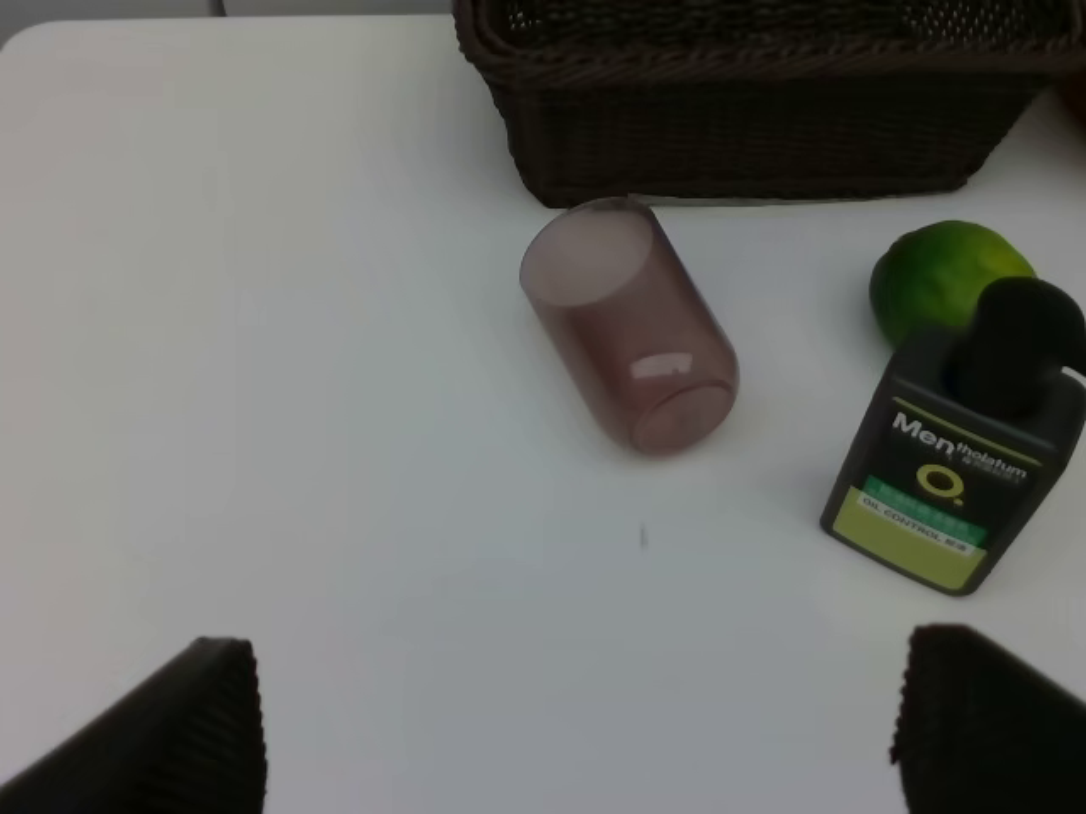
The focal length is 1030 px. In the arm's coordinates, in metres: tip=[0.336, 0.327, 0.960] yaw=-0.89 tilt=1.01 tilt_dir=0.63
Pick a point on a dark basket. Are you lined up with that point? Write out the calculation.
Dark basket: at (764, 129)
Where the gripper would land if lowered straight down: below the picture
Offset right in the picture ≈ 0.116 m
Offset up in the picture ≈ 0.341 m
Picture right, in the arm's axes = (cos(yaw), sin(yaw)) = (cos(-0.89), sin(-0.89)) = (0.629, -0.777)
Picture up, in the arm's axes = (-sin(yaw), cos(yaw)) = (0.777, 0.629)
Move = offset right × picture right + offset up × picture up = 0.116 × (0.629, -0.777) + 0.341 × (0.777, 0.629) = (0.338, 0.124) m
Target = tip + move = (0.336, 0.327) + (0.338, 0.124) = (0.674, 0.451) m
Length of the move = √(0.338² + 0.124²) = 0.360 m
Lined up (within 0.02 m)? 0.360 ≥ 0.02, so no
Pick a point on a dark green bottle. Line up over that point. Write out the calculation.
Dark green bottle: at (952, 485)
Where the gripper would land if lowered straight down: below the picture
Offset right in the picture ≈ 0.149 m
Offset up in the picture ≈ 0.133 m
Picture right, in the arm's axes = (cos(yaw), sin(yaw)) = (cos(-0.89), sin(-0.89)) = (0.629, -0.777)
Picture up, in the arm's axes = (-sin(yaw), cos(yaw)) = (0.777, 0.629)
Move = offset right × picture right + offset up × picture up = 0.149 × (0.629, -0.777) + 0.133 × (0.777, 0.629) = (0.197, -0.032) m
Target = tip + move = (0.336, 0.327) + (0.197, -0.032) = (0.533, 0.295) m
Length of the move = √(0.197² + (-0.032)²) = 0.200 m
Lined up to begin with (within 0.02 m)? 0.200 ≥ 0.02, so no
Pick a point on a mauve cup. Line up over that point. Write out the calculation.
Mauve cup: at (628, 333)
Where the gripper would land if lowered straight down: below the picture
Offset right in the picture ≈ 0.046 m
Offset up in the picture ≈ 0.212 m
Picture right, in the arm's axes = (cos(yaw), sin(yaw)) = (cos(-0.89), sin(-0.89)) = (0.629, -0.777)
Picture up, in the arm's axes = (-sin(yaw), cos(yaw)) = (0.777, 0.629)
Move = offset right × picture right + offset up × picture up = 0.046 × (0.629, -0.777) + 0.212 × (0.777, 0.629) = (0.194, 0.098) m
Target = tip + move = (0.336, 0.327) + (0.194, 0.098) = (0.530, 0.425) m
Length of the move = √(0.194² + 0.098²) = 0.217 m
Lined up to begin with (within 0.02 m)? 0.217 ≥ 0.02, so no
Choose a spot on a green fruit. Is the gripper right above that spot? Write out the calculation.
Green fruit: at (942, 273)
Where the gripper would land if lowered straight down: below the picture
Offset right in the picture ≈ 0.182 m
Offset up in the picture ≈ 0.253 m
Picture right, in the arm's axes = (cos(yaw), sin(yaw)) = (cos(-0.89), sin(-0.89)) = (0.629, -0.777)
Picture up, in the arm's axes = (-sin(yaw), cos(yaw)) = (0.777, 0.629)
Move = offset right × picture right + offset up × picture up = 0.182 × (0.629, -0.777) + 0.253 × (0.777, 0.629) = (0.311, 0.018) m
Target = tip + move = (0.336, 0.327) + (0.311, 0.018) = (0.647, 0.345) m
Length of the move = √(0.311² + 0.018²) = 0.312 m
Lined up (within 0.02 m)? 0.312 ≥ 0.02, so no
